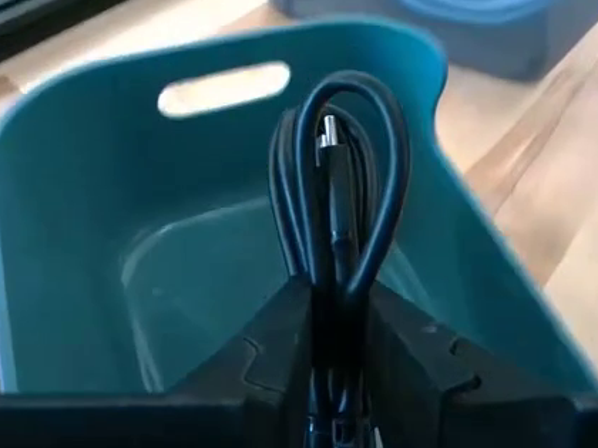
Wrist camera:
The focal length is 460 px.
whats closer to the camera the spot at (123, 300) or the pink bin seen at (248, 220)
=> The camera can't see the pink bin from here.
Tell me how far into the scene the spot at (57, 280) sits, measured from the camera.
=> Maybe 0.127 m.
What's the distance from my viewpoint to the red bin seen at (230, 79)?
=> I can't answer that: there isn't a red bin in the photo.
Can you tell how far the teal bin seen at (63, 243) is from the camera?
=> About 0.137 m from the camera.
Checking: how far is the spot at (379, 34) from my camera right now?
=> Estimated at 0.159 m.
